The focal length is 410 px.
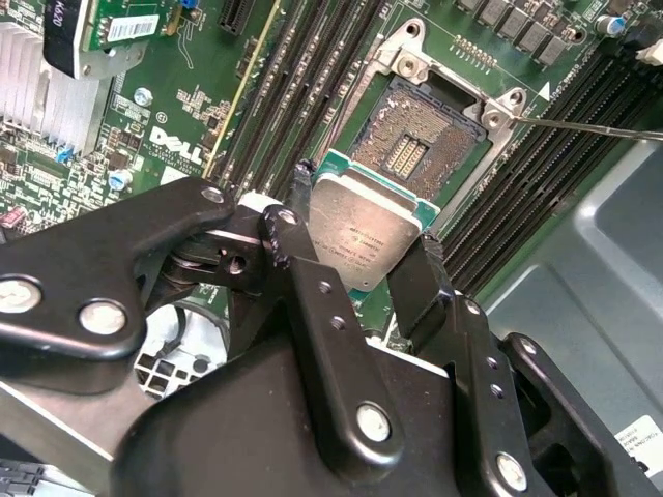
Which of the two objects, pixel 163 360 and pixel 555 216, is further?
pixel 163 360

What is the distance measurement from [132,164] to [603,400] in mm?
233

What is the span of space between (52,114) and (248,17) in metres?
0.097

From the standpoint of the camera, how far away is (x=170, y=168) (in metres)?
0.206

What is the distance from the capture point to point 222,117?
19.2cm

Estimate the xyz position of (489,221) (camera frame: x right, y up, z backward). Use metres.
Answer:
(0.083, 0.013, -0.213)

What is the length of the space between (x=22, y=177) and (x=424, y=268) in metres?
0.209

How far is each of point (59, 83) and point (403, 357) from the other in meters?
0.184

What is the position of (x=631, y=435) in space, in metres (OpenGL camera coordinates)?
(0.105, -0.066, -0.141)

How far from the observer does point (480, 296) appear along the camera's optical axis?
23.8 centimetres

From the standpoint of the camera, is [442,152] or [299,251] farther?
[442,152]

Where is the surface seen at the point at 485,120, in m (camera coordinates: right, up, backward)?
(0.069, 0.056, -0.182)

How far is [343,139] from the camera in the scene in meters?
0.194

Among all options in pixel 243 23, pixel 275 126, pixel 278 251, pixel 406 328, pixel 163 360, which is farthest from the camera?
pixel 163 360

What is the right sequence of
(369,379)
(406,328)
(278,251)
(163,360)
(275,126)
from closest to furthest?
(369,379), (278,251), (406,328), (275,126), (163,360)

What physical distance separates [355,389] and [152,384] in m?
0.246

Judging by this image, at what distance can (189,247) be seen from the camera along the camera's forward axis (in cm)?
10.0

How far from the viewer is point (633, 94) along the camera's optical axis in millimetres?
180

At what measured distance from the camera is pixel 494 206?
210 millimetres

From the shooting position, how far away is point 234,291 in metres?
0.110

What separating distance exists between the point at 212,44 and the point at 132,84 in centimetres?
4.3

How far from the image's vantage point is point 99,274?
0.067m

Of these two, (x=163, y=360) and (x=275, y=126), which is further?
(x=163, y=360)
